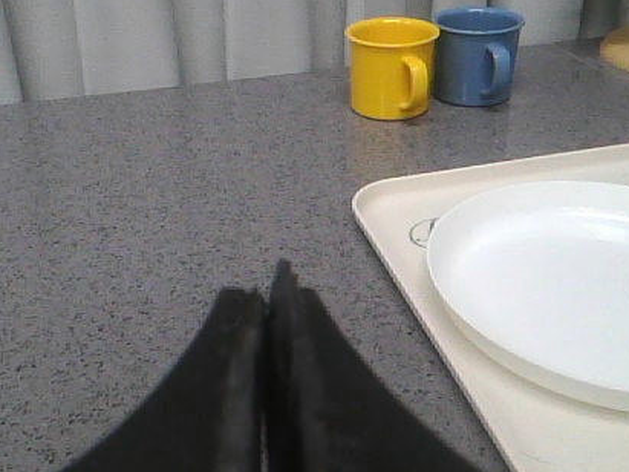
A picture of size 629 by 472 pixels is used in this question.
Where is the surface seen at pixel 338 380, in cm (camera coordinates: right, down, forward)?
(0.3, 1.7, 9.1)

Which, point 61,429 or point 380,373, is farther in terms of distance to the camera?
point 380,373

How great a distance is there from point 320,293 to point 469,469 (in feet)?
1.152

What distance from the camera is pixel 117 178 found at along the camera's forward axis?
0.554 metres

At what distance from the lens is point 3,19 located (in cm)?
64.9

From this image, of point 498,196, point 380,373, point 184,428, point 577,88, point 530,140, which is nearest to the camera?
point 184,428

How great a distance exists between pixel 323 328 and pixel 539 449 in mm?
256

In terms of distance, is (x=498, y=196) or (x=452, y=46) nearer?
(x=498, y=196)

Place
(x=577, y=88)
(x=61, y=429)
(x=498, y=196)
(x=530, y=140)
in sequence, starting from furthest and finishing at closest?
(x=577, y=88), (x=530, y=140), (x=498, y=196), (x=61, y=429)

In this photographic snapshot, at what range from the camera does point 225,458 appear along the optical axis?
0.242 feet

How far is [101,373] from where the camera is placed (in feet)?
1.227

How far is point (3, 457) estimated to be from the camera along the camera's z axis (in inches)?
12.98

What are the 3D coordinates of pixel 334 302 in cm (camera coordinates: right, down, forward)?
(1.1, 3.7, 42.1)

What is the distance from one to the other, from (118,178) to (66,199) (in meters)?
0.044

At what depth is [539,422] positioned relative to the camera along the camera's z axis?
1.130 feet

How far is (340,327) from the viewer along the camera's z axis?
1.316 feet

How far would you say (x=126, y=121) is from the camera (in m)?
0.650

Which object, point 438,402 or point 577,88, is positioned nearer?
point 438,402

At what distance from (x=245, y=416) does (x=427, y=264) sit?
1.110ft

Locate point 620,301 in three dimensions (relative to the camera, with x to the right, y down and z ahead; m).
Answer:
(0.162, 0.034, 0.416)

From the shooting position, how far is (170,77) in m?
0.713

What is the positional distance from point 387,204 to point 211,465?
0.445 meters

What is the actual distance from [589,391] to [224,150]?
342 millimetres
